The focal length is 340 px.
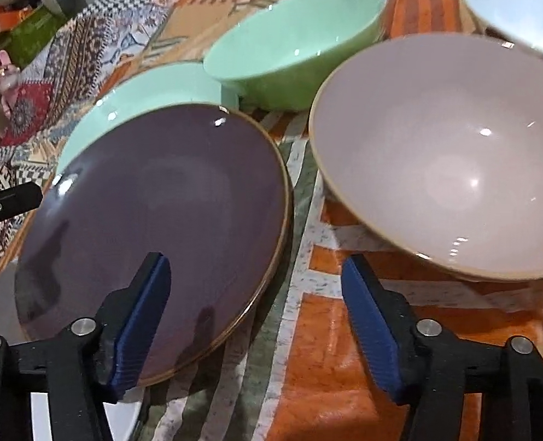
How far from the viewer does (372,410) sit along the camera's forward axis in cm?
12.5

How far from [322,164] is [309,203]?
42 millimetres

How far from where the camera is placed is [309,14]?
24.6cm

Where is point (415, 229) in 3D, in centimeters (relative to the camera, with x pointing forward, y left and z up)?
(15.4, -7.0, -0.6)

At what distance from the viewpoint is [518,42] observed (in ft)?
0.453

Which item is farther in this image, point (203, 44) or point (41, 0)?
point (41, 0)

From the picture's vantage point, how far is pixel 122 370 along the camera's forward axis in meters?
0.068

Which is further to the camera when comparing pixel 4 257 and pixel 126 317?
pixel 4 257

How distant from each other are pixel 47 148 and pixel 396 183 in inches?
24.47

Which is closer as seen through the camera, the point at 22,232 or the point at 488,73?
the point at 488,73

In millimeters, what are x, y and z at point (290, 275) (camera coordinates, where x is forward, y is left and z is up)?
(159, -9, -26)

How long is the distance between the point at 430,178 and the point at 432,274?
5.8cm

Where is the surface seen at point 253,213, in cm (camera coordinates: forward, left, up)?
(16.6, 0.9, 0.3)

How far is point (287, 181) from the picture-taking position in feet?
0.535

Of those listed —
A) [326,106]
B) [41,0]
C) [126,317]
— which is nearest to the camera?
[126,317]

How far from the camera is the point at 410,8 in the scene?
23.6 centimetres

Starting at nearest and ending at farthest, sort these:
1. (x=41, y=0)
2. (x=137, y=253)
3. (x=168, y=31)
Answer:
(x=137, y=253) < (x=168, y=31) < (x=41, y=0)

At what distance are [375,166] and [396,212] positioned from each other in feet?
0.081

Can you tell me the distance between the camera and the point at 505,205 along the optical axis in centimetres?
14.4

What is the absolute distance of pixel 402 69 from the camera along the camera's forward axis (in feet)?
0.542

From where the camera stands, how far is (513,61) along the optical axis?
0.457 feet

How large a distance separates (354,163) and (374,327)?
0.080 m
